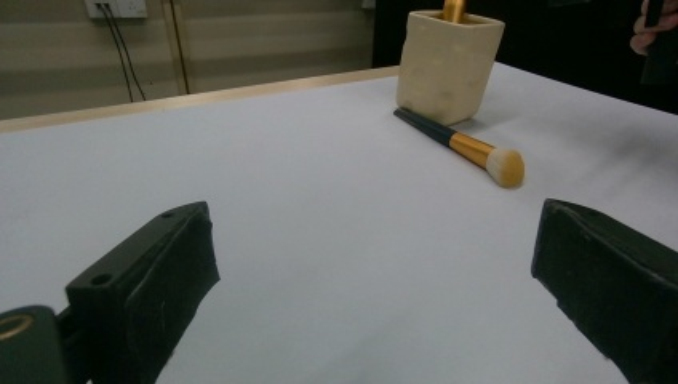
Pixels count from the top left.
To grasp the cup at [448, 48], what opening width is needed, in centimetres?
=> Somewhere near 9.3 cm.
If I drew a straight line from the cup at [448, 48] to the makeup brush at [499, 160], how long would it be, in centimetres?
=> approx 12.5 cm
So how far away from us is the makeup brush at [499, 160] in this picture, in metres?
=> Roughly 0.298 m from the viewpoint.
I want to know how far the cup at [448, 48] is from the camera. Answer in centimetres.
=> It's 33.9 cm away.
